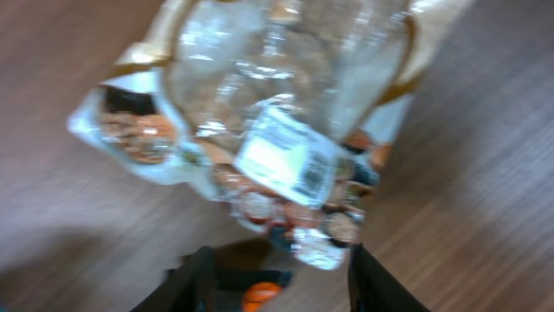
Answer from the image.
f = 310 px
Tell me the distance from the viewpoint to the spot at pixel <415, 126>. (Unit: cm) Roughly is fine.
~19 cm
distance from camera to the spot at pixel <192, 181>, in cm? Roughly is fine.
~16 cm
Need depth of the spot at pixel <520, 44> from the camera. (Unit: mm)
~185 mm
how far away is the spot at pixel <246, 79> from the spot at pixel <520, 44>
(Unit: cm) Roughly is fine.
~17 cm
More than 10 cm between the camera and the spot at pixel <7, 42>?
yes
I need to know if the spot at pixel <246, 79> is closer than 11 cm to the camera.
no
